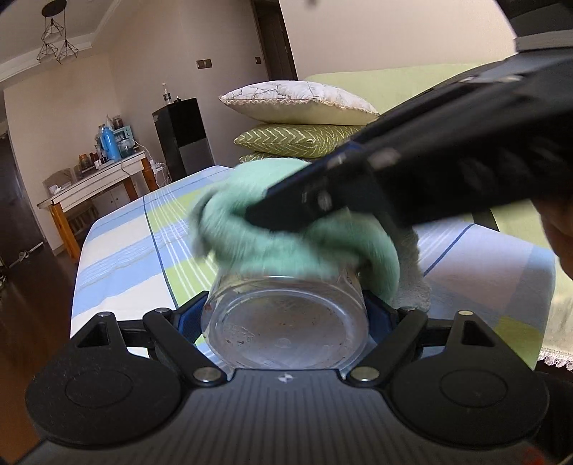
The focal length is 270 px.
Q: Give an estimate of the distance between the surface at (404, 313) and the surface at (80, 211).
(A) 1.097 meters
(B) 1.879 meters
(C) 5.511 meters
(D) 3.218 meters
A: D
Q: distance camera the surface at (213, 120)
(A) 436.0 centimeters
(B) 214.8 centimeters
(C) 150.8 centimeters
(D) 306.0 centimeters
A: B
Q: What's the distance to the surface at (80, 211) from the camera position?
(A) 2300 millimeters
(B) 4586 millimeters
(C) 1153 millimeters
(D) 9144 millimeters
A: A
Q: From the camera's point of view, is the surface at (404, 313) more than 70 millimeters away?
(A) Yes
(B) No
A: A
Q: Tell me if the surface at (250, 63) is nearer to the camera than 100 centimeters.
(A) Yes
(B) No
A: B
